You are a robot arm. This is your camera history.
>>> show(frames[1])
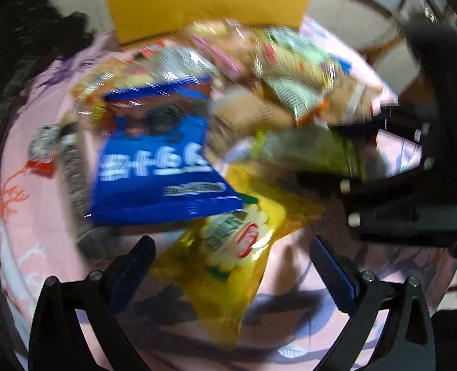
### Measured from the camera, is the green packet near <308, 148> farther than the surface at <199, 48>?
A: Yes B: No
B

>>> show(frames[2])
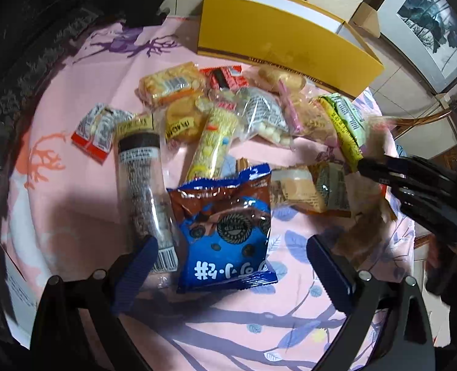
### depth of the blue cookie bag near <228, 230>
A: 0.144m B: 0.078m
A

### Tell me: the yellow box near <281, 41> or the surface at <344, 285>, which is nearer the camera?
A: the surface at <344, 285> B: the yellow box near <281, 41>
A

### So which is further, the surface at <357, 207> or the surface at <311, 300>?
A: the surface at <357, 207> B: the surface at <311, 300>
A

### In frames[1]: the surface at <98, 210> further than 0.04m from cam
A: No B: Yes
B

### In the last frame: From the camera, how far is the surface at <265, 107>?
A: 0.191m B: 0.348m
A

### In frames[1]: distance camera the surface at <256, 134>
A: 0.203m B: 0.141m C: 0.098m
B

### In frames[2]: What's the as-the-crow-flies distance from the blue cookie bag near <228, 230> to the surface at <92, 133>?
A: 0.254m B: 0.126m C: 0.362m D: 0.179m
D

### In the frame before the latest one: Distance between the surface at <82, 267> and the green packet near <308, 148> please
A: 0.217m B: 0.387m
A

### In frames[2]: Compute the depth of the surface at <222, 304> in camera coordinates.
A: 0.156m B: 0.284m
A

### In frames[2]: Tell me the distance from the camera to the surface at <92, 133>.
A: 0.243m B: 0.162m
B

